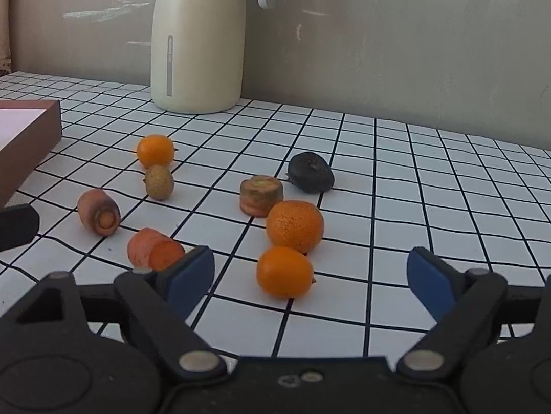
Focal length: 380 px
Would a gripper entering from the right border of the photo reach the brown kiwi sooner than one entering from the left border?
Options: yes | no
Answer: no
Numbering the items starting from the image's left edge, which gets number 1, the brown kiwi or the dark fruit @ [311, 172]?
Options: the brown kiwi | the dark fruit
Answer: the brown kiwi
